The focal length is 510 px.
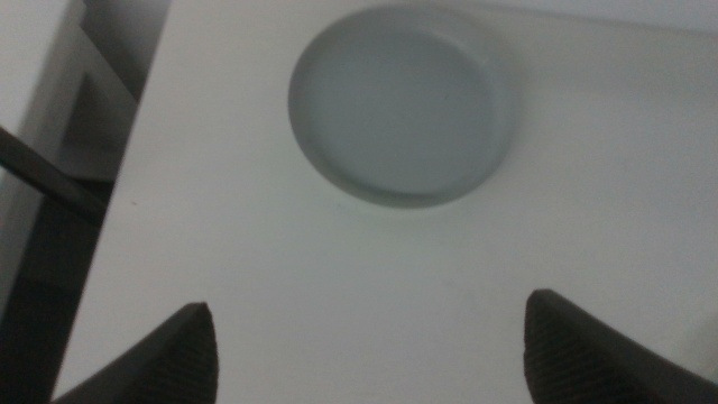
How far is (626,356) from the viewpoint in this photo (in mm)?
85

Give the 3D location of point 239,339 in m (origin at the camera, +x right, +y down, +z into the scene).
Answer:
(-0.081, 0.095, 0.350)

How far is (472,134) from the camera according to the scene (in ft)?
1.346

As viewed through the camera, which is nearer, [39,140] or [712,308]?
[712,308]

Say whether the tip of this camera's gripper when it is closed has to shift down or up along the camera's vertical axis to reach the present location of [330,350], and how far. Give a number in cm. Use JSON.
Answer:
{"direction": "down", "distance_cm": 7.1}

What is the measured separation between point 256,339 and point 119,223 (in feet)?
0.435

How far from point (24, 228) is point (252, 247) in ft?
0.578

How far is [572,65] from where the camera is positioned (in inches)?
17.41

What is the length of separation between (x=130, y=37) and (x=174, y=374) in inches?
20.20

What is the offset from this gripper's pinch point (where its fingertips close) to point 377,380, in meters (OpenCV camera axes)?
(0.009, 0.090, 0.226)

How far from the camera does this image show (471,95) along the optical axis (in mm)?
423

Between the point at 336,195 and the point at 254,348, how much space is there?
0.125 meters

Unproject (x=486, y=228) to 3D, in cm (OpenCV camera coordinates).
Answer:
(9.7, 2.0, 38.7)

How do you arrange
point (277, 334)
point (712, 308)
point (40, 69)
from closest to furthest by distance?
point (277, 334) < point (712, 308) < point (40, 69)

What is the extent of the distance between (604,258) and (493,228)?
8.5 cm

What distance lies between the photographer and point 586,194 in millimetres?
402

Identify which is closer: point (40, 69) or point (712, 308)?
point (712, 308)

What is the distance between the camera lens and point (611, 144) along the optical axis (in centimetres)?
41.8

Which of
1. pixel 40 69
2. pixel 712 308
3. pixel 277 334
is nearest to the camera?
pixel 277 334

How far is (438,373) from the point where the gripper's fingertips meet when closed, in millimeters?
251

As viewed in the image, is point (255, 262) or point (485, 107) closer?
point (255, 262)

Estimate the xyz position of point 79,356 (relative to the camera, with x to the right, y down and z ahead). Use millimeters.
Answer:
(-186, 103, 340)

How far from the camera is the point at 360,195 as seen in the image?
1.274ft

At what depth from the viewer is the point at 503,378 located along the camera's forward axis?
350mm

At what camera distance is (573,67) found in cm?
44.2

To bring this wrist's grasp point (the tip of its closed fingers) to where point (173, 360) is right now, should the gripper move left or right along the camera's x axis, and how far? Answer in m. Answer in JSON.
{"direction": "left", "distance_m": 0.038}

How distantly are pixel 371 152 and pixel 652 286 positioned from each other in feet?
0.761
